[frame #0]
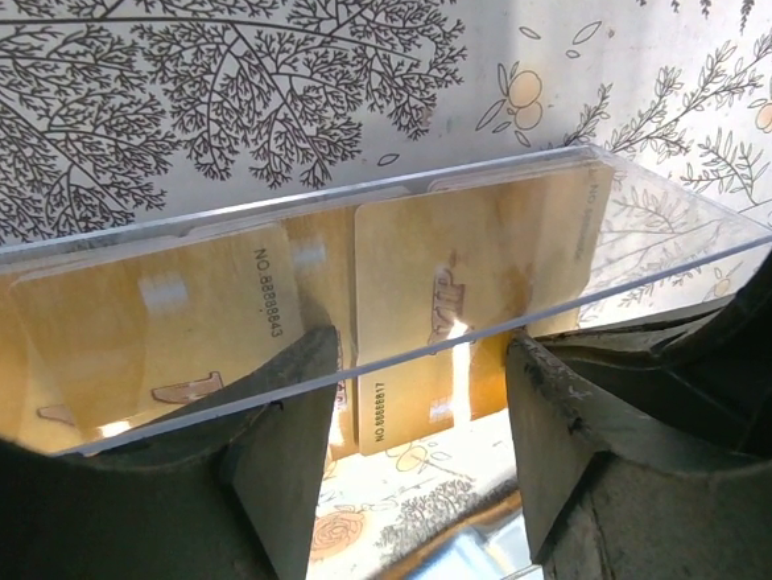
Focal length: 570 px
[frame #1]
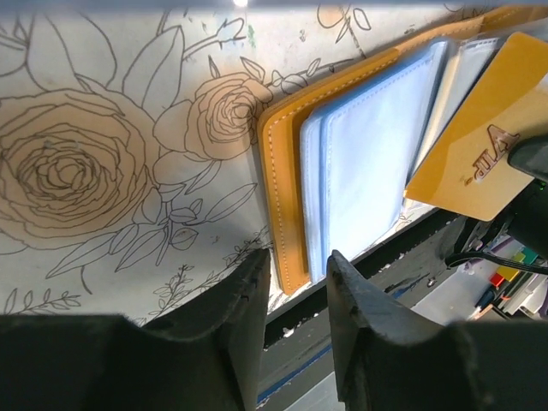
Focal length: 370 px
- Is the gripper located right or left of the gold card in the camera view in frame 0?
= right
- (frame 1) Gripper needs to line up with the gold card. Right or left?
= right
